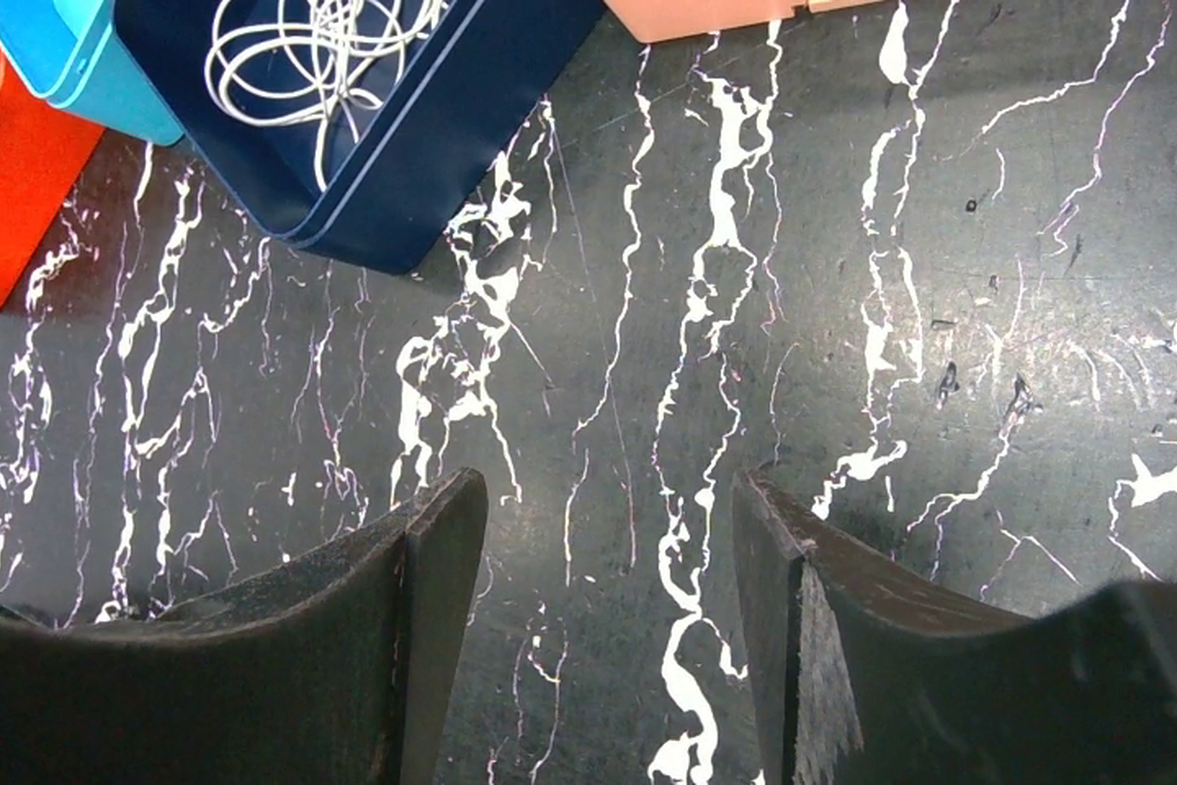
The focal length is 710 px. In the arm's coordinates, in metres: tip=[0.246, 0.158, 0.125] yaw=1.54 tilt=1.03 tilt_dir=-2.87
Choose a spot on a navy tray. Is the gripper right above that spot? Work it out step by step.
Navy tray: at (502, 44)
Spot straight below the gripper: (756, 473)
Error right in the image ≈ -0.080 m
Error up in the image ≈ 0.160 m
Image right, in the arm's axes = (cos(yaw), sin(yaw)) = (cos(1.54), sin(1.54)) = (0.031, 1.000)
Image up, in the arm's axes = (-sin(yaw), cos(yaw)) = (-1.000, 0.031)
Move = error right × image right + error up × image up = -0.080 × (0.031, 1.000) + 0.160 × (-1.000, 0.031) = (-0.162, -0.075) m
Goal = tip + move = (0.246, 0.158) + (-0.162, -0.075) = (0.084, 0.083) m
Distance to move = √((-0.162)² + (-0.075)²) = 0.179 m
Lined up (within 0.02 m)? 0.179 ≥ 0.02, so no
